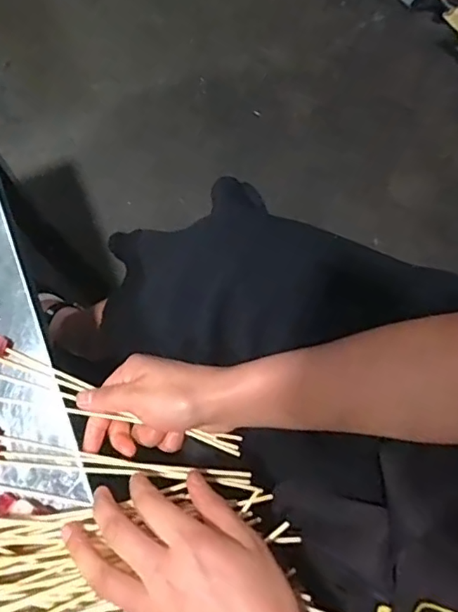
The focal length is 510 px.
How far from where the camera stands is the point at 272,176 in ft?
3.54

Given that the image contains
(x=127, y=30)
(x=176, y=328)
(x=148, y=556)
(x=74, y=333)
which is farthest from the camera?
(x=127, y=30)

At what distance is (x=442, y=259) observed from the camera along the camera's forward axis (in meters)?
1.10

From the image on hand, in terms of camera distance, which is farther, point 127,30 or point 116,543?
point 127,30

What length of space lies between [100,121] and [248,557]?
89.9 cm

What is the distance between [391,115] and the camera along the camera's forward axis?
113.3 cm

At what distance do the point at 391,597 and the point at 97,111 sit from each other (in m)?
0.92

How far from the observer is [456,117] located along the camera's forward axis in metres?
1.14

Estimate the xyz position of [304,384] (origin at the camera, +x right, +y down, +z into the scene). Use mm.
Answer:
(48, 48, 371)

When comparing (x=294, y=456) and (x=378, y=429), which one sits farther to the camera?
(x=294, y=456)

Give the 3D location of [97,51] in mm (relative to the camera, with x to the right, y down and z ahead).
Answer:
(-319, -623, 1137)

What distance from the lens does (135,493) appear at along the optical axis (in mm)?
358

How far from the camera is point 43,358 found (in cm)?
41.1

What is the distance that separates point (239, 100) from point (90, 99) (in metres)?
0.36

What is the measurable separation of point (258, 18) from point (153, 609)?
3.822 ft

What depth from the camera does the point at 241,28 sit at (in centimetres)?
110.8

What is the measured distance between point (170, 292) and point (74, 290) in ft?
1.83

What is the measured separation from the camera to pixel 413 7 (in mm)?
1181

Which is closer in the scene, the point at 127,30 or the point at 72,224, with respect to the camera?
the point at 72,224

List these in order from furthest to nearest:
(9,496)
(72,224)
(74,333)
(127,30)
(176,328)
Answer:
(127,30) → (72,224) → (74,333) → (176,328) → (9,496)

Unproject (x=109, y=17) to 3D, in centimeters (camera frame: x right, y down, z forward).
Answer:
(-28.3, -68.9, 109.6)

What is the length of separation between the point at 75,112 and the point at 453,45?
2.905ft

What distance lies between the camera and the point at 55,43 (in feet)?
3.74
